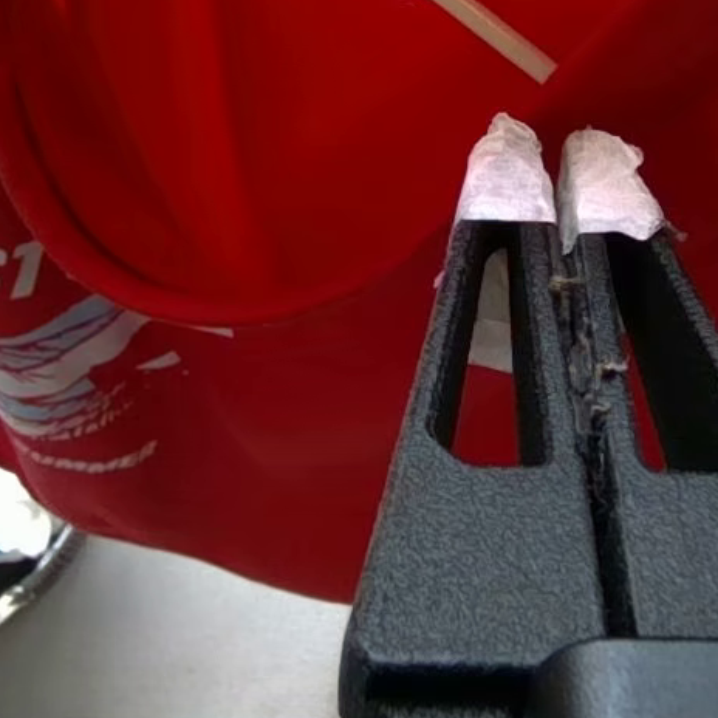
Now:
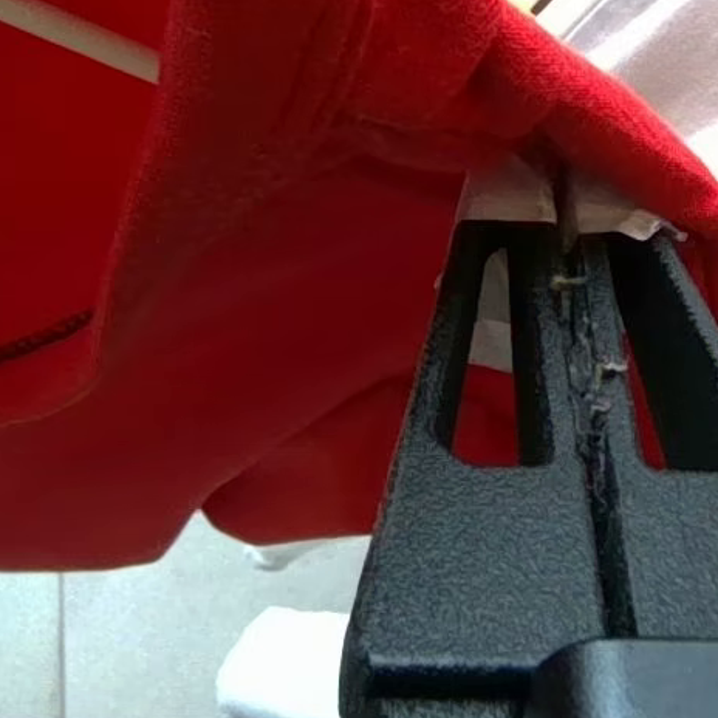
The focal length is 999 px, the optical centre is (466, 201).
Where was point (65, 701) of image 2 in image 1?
hidden
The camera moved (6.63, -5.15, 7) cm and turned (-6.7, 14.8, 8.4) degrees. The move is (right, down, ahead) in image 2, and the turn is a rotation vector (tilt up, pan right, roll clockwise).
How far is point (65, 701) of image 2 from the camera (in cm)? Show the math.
In image 1: hidden, so can't triangulate
Depth by eye ≈ 94.8 cm
